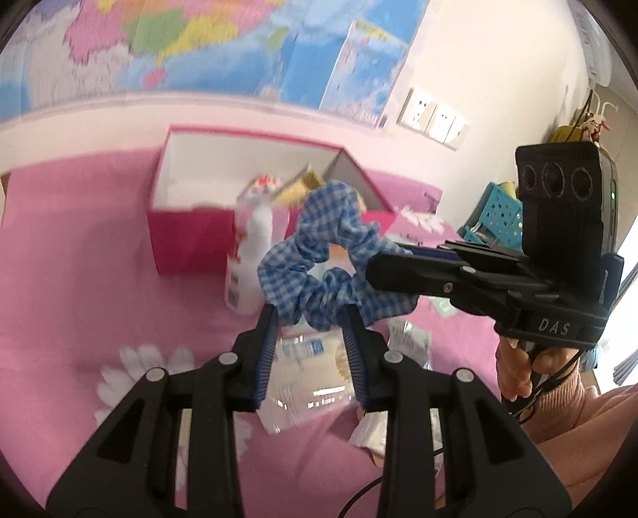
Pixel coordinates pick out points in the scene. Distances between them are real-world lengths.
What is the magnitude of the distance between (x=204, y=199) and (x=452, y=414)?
14.10 inches

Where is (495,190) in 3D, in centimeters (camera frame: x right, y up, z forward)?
(69.9, 22.6, 70.6)

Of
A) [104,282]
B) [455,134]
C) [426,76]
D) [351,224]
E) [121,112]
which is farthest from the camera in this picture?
[455,134]

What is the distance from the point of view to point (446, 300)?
355 mm

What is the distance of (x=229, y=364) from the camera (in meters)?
0.073

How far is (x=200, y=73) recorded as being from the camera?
0.257 m

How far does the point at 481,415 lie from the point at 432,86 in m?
0.560

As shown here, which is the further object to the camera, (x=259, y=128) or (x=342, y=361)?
(x=259, y=128)

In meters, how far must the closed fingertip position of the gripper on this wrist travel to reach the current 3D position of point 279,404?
0.110

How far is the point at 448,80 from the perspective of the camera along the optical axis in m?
0.378

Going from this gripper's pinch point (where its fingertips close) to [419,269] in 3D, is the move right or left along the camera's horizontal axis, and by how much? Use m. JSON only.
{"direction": "right", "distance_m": 0.053}

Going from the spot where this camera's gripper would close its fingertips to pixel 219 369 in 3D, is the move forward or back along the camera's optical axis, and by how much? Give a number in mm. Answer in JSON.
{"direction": "back", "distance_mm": 61}

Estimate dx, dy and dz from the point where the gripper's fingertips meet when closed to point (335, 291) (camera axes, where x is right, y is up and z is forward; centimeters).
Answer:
(1.4, 1.4, -0.6)

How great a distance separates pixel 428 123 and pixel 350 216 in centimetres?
48.7

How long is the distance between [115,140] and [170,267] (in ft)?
0.826

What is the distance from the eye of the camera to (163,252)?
208 mm

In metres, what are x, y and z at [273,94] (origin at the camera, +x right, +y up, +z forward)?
(-0.055, 0.243, 0.325)

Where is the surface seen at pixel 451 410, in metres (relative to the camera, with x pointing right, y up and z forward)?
(0.046, -0.052, 0.056)

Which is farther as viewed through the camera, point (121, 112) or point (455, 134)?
point (455, 134)

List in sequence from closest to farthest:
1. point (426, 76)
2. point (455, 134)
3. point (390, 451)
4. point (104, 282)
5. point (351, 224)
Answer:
point (390, 451) < point (351, 224) < point (104, 282) < point (426, 76) < point (455, 134)

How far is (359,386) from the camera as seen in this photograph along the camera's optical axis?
0.252 feet

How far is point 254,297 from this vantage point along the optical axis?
221 mm

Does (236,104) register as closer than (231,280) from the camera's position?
No

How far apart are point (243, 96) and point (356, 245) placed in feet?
1.048

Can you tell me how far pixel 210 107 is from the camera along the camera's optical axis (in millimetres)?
304

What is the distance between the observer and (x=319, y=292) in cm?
12.2

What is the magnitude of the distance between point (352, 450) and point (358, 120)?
49.3cm
